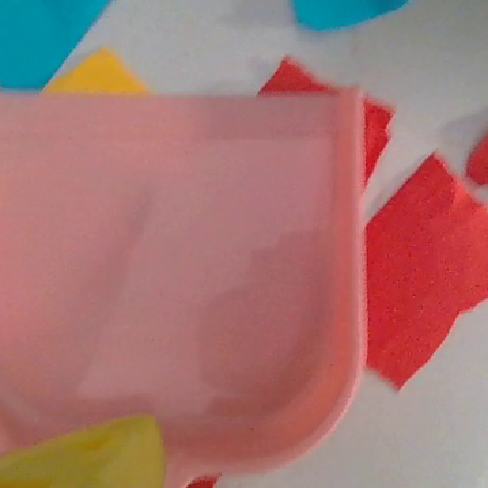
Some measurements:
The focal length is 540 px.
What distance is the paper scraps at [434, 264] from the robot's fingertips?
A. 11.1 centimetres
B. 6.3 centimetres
A. 11.1 centimetres
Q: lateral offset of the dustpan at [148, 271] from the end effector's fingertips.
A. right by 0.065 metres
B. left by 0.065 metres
B. left by 0.065 metres
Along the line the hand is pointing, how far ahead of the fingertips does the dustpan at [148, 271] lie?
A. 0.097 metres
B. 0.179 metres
A. 0.097 metres
